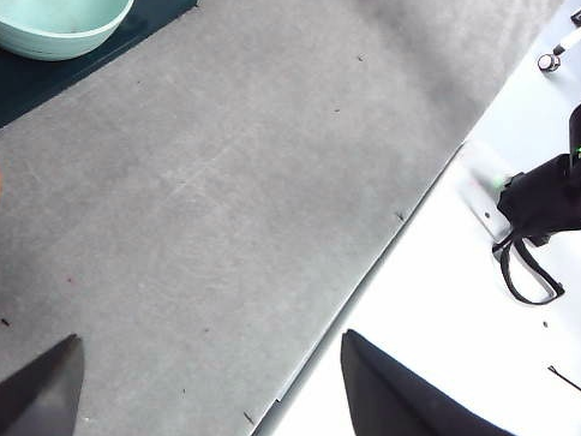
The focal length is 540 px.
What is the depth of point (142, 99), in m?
0.406
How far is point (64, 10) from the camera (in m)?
0.404
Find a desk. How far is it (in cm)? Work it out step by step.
Pixel: (217, 167)
Edge pixels: (51, 100), (334, 312)
Apparent size = √((334 - 51)² + (312 - 100)²) = 354 px
Physical size ≈ 25.1 cm
Depth = focal length · physical size / apparent size = 540 · 25.1 / 354 = 38.3 cm
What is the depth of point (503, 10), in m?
0.658
